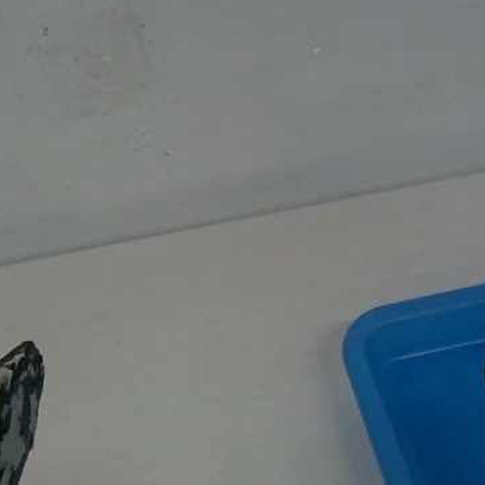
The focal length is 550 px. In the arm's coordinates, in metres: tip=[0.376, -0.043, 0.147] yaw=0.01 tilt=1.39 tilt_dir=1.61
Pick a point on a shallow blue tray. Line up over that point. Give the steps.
Shallow blue tray: pixel (417, 351)
Where the gripper would land: below the image
Gap right in the image ≈ 0.081 m
Gap up in the image ≈ 0.151 m
Image right, in the arm's axes = (cos(yaw), sin(yaw)) = (cos(0.01), sin(0.01)) = (1.000, 0.010)
Image up, in the arm's axes = (-sin(yaw), cos(yaw)) = (-0.010, 1.000)
Move = gap right · image right + gap up · image up = 0.081 · (1.000, 0.010) + 0.151 · (-0.010, 1.000) = (0.079, 0.152) m
Goal = tip + move = (0.376, -0.043) + (0.079, 0.152) = (0.455, 0.109) m
Distance to move = √(0.079² + 0.152²) = 0.171 m
Lined up already (within 0.02 m)? 0.171 ≥ 0.02, so no
